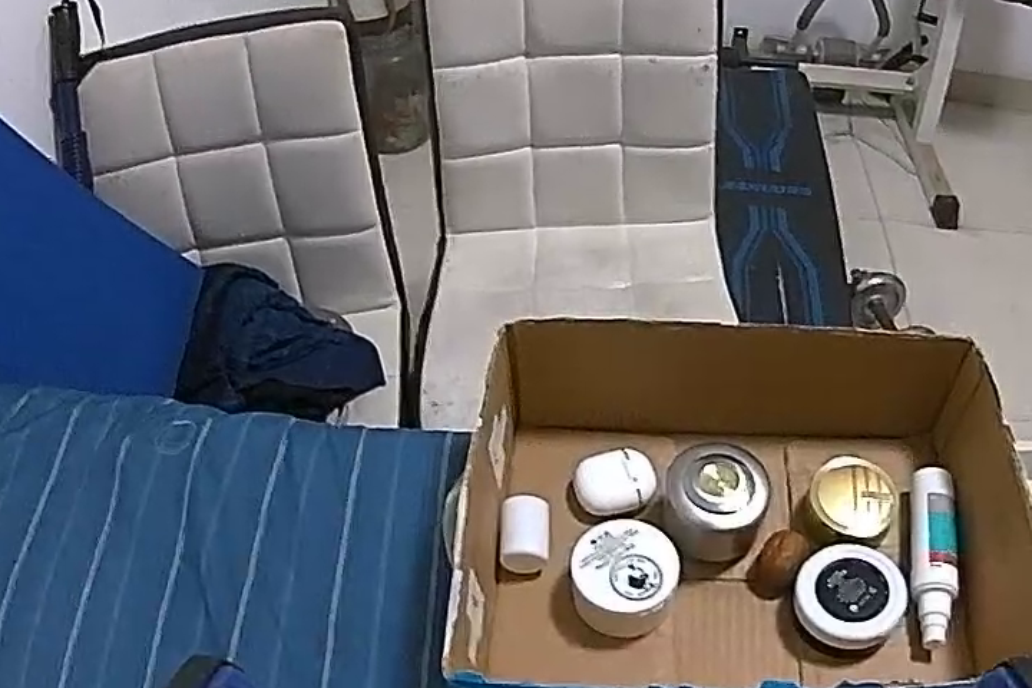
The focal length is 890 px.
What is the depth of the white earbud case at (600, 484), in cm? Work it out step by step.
Real size ~ 6.5 cm
Edge pixels: (567, 489), (657, 477)
Size in the image = sqrt((657 - 567)**2 + (489 - 477)**2) = 91 px
Distance = focal length * real size / size in the image = 890 * 6.5 / 91 = 63.6 cm
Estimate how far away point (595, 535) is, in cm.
59.6
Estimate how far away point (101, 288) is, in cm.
94.8
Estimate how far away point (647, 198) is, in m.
1.306
